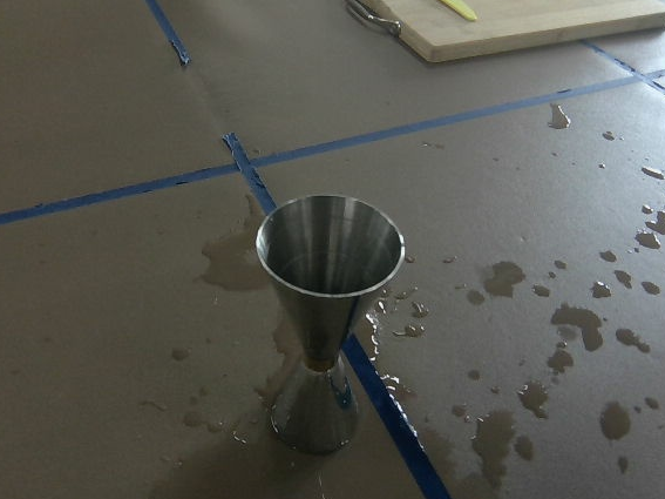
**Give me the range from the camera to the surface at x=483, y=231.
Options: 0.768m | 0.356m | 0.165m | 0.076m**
0.356m

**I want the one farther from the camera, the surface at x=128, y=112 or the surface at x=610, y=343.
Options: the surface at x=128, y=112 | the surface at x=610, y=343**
the surface at x=128, y=112

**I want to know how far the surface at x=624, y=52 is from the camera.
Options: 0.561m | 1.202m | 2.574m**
0.561m

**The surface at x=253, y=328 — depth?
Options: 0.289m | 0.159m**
0.289m

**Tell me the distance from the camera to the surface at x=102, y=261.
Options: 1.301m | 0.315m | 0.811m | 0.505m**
0.315m

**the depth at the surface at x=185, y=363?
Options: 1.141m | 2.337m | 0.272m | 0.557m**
0.272m

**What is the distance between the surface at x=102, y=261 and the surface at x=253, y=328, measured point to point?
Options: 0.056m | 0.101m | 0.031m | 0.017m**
0.101m

